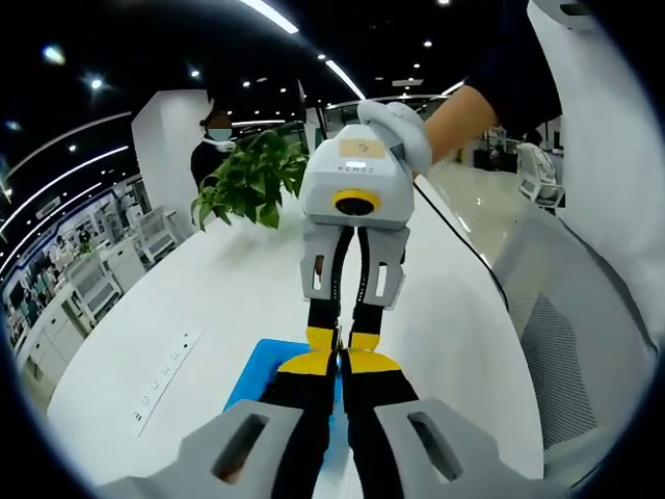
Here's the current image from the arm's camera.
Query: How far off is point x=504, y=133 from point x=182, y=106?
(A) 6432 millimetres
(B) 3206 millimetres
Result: A
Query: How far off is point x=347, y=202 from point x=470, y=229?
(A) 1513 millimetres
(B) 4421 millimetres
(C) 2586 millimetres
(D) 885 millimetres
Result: C
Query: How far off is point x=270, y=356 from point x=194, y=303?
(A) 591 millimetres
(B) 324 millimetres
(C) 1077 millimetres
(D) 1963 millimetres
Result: B
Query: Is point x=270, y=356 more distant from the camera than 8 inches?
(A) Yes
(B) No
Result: A
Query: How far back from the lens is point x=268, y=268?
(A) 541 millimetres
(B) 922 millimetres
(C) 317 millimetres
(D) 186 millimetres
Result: A
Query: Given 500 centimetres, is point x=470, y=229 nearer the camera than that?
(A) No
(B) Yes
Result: B
